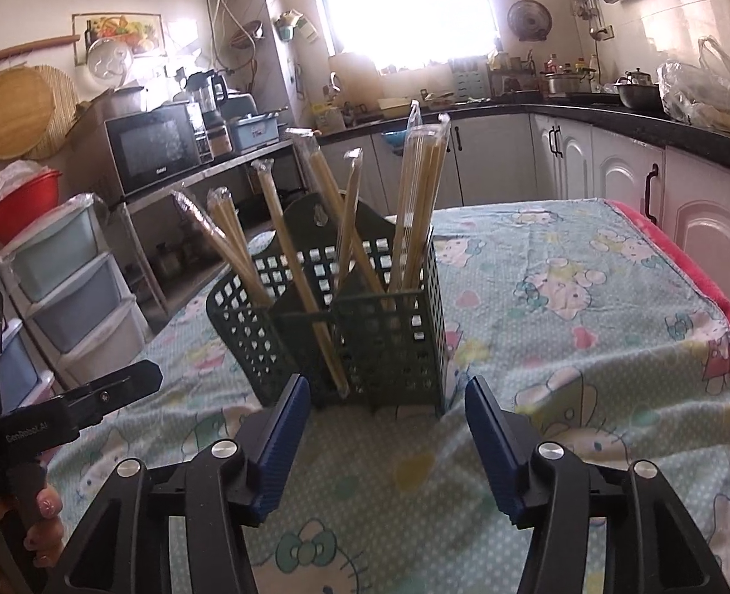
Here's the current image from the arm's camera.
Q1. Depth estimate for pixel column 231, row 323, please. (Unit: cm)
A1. 26.0 cm

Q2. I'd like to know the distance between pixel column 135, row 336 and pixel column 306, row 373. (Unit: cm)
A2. 89.6 cm

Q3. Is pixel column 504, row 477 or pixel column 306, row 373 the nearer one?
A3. Pixel column 504, row 477

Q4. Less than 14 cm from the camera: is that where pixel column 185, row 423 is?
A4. No

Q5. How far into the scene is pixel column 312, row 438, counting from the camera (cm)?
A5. 25.7 cm

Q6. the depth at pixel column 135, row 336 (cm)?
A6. 87.5 cm

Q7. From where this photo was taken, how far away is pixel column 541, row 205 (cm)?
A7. 56.7 cm

